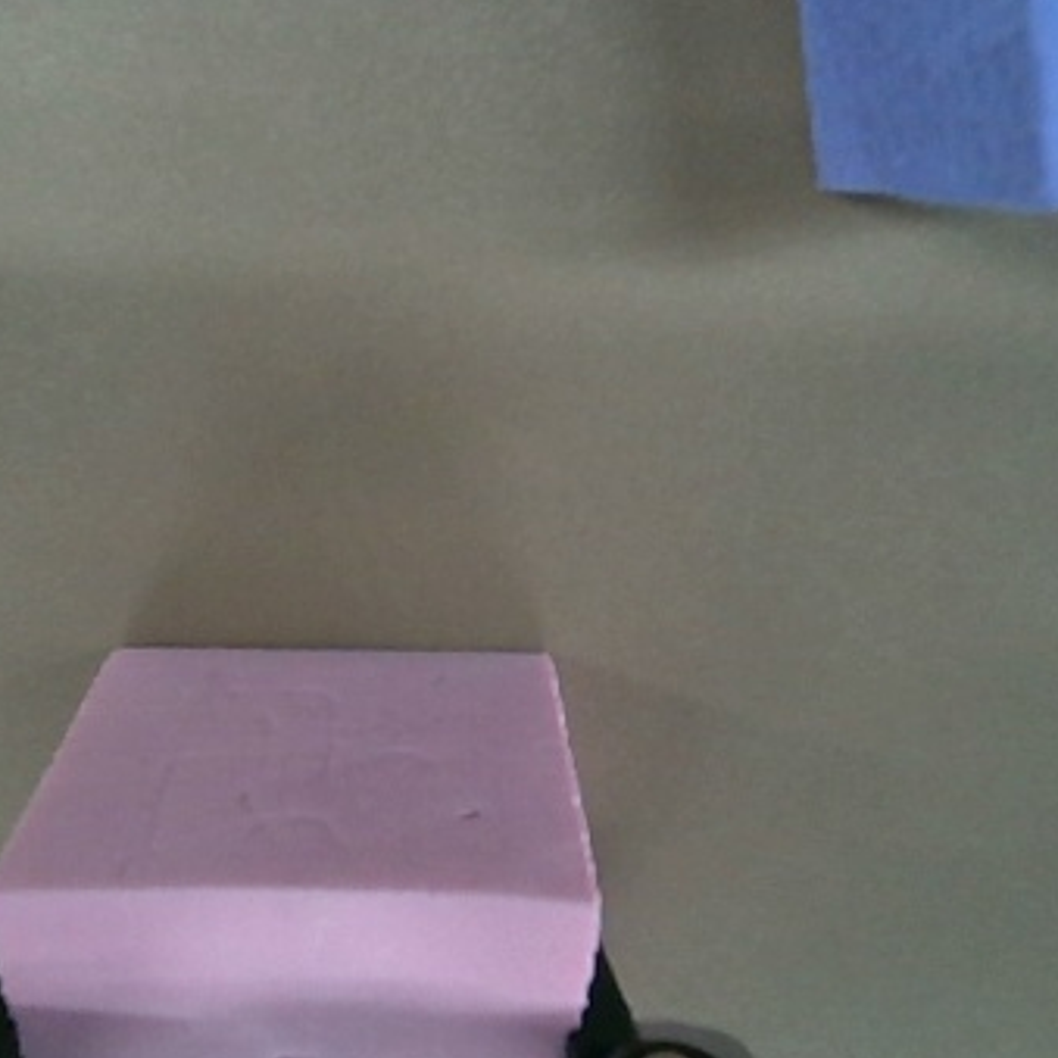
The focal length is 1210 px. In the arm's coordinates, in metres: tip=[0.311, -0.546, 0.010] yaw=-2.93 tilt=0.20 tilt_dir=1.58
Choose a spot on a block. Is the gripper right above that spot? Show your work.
Block: pixel (291, 900)
Spot straight below the gripper: (311, 998)
Error right in the image ≈ 0.004 m
Error up in the image ≈ 0.040 m
Image right, in the arm's axes = (cos(yaw), sin(yaw)) = (cos(-2.93), sin(-2.93)) = (-0.978, -0.210)
Image up, in the arm's axes = (-sin(yaw), cos(yaw)) = (0.210, -0.978)
Move = error right × image right + error up × image up = 0.004 × (-0.978, -0.210) + 0.040 × (0.210, -0.978) = (0.004, -0.040) m
New position = tip + move = (0.311, -0.546) + (0.004, -0.040) = (0.315, -0.586) m
Distance to move = √(0.004² + (-0.040)²) = 0.040 m
Lined up (within 0.02 m)? 0.040 ≥ 0.02, so no
